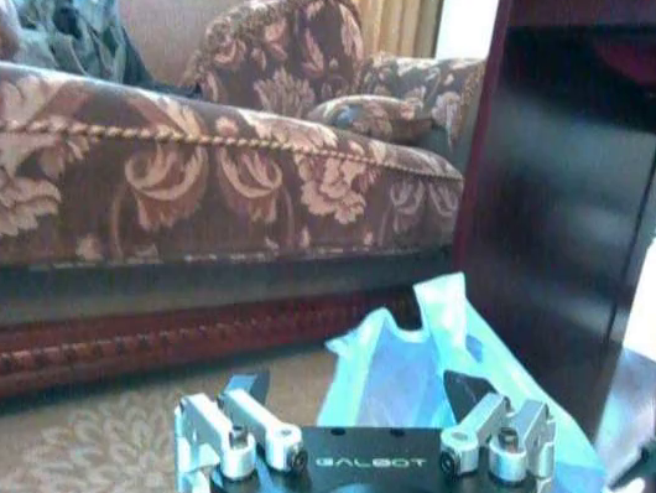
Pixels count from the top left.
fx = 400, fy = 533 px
depth to the spot at pixel <30, 370> (mm): 668
depth to the spot at pixel <115, 162> (mm): 640
depth to the spot at pixel <636, 357> (mm): 1378
depth to the spot at pixel <225, 186> (mm): 746
depth to the spot at pixel <224, 191> (mm): 745
depth to the spot at pixel <536, 197> (mm): 851
distance between the spot at pixel <224, 191> and the spot at pixel <536, 197> (mm): 645
lens-to-spot at pixel <328, 275> distance (mm): 1024
